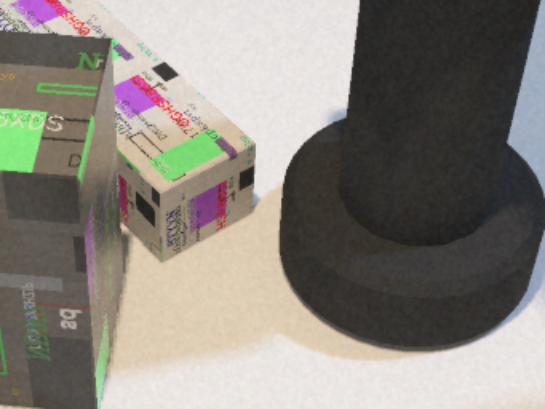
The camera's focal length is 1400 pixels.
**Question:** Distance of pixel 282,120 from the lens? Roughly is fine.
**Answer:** 23 inches

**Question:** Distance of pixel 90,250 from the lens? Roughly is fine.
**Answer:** 17 inches

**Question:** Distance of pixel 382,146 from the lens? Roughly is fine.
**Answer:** 18 inches

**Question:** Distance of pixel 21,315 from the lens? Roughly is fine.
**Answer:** 17 inches

